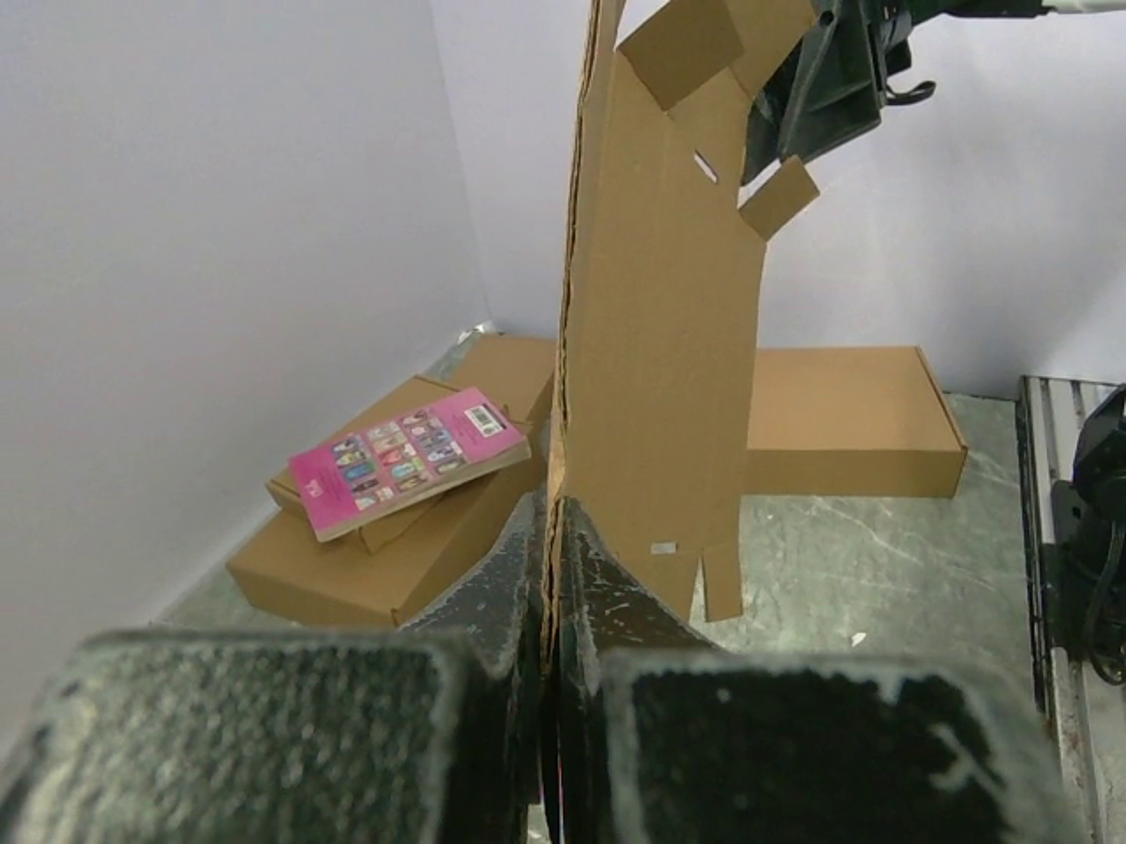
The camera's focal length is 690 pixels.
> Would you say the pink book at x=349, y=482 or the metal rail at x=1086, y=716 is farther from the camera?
the pink book
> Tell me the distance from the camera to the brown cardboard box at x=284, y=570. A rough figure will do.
59 cm
